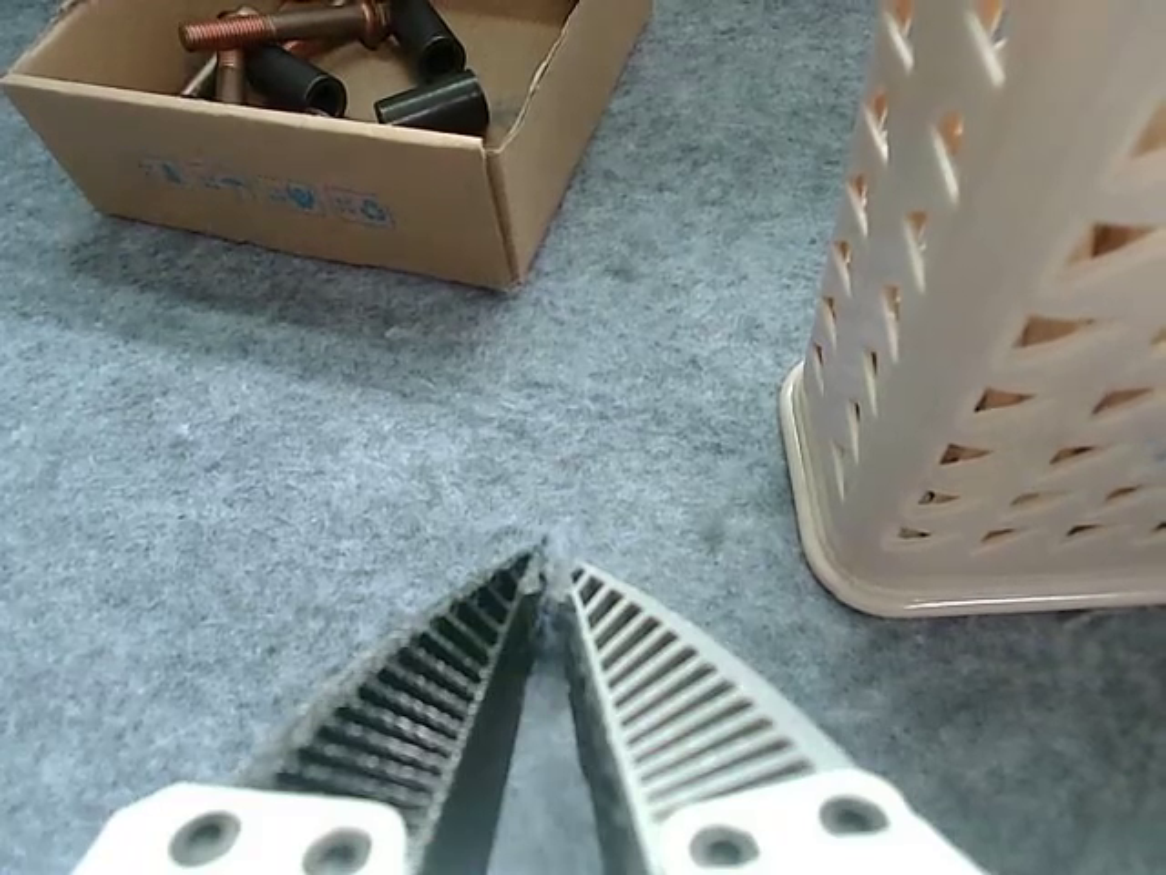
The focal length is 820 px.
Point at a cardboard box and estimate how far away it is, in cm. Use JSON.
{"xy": [330, 181], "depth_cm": 22.1}
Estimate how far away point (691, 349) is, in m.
0.23
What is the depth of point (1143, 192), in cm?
8.3
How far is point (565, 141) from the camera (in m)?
0.25
